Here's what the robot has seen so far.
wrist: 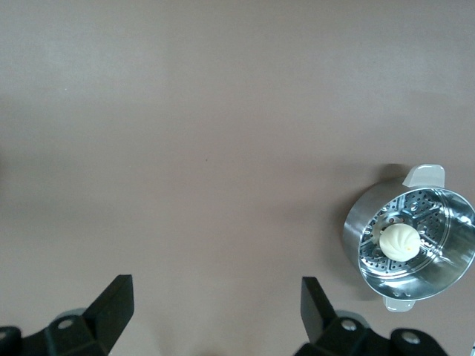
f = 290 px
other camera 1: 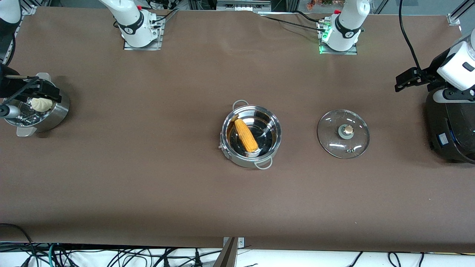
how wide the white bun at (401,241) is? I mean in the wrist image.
I'd put it at 7.7 cm.

